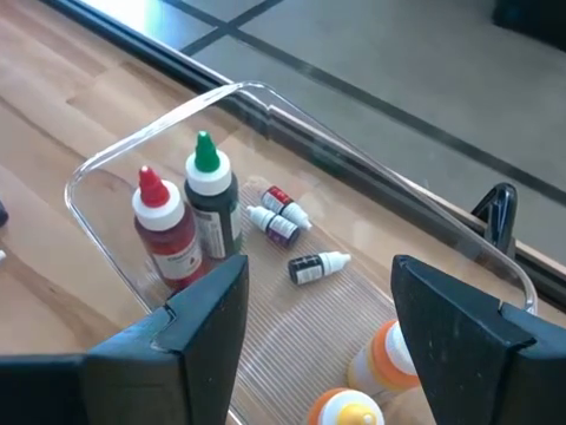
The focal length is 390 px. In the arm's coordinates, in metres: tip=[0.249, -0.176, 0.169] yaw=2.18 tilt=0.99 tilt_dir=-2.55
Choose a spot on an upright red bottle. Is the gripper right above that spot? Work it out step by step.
Upright red bottle: at (163, 224)
Going straight down, the gripper lands at: (302, 399)
Gap right in the image ≈ -0.084 m
Gap up in the image ≈ 0.074 m
Image right, in the arm's axes = (cos(yaw), sin(yaw)) = (cos(2.18), sin(2.18)) = (-0.572, 0.820)
Image up, in the arm's axes = (-sin(yaw), cos(yaw)) = (-0.820, -0.572)
Move = gap right · image right + gap up · image up = -0.084 · (-0.572, 0.820) + 0.074 · (-0.820, -0.572) = (-0.013, -0.111) m
Goal = tip + move = (0.249, -0.176) + (-0.013, -0.111) = (0.236, -0.287) m
Length of the move = √((-0.013)² + (-0.111)²) = 0.112 m
Lined up (within 0.02 m)? 0.112 ≥ 0.02, so no
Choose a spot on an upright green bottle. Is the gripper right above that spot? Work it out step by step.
Upright green bottle: at (208, 194)
Going straight down, the gripper lands at: (302, 399)
Gap right in the image ≈ -0.062 m
Gap up in the image ≈ 0.100 m
Image right, in the arm's axes = (cos(yaw), sin(yaw)) = (cos(2.18), sin(2.18)) = (-0.572, 0.820)
Image up, in the arm's axes = (-sin(yaw), cos(yaw)) = (-0.820, -0.572)
Move = gap right · image right + gap up · image up = -0.062 · (-0.572, 0.820) + 0.100 · (-0.820, -0.572) = (-0.047, -0.108) m
Goal = tip + move = (0.249, -0.176) + (-0.047, -0.108) = (0.202, -0.284) m
Length of the move = √((-0.047)² + (-0.108)²) = 0.118 m
Lined up (within 0.02 m)? 0.118 ≥ 0.02, so no
